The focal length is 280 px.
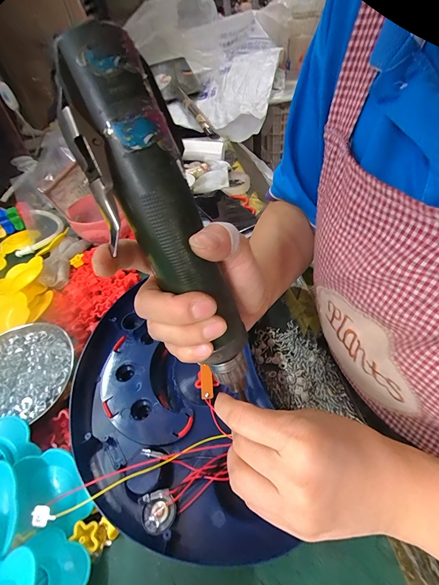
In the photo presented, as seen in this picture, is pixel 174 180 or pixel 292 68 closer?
pixel 174 180

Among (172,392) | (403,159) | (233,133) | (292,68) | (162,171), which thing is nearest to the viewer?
(162,171)

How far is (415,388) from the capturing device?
0.616 ft

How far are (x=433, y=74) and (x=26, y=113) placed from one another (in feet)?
4.837

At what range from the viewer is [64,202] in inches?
22.97

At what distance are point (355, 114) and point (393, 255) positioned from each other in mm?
110

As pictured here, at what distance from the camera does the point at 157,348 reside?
0.337 metres

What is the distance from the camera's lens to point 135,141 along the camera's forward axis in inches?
5.44

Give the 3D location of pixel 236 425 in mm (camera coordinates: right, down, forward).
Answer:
(10, 80, 170)

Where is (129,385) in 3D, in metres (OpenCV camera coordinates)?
(-0.097, 0.100, 0.307)

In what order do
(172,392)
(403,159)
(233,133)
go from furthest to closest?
(233,133) > (172,392) > (403,159)

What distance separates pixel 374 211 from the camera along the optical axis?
185mm

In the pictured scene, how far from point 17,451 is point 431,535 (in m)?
0.315

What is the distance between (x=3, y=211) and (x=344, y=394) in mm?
672

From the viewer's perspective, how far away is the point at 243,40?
3.717 ft

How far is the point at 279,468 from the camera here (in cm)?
15.9

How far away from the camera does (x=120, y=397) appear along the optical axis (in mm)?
298

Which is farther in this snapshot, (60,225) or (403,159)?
(60,225)

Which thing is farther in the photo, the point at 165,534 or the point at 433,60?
the point at 165,534

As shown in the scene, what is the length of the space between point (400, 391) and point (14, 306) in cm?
47.0

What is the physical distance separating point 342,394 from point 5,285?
0.479 meters

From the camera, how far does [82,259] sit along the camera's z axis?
480 millimetres

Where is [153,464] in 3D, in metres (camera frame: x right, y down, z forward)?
(-0.056, 0.145, 0.240)
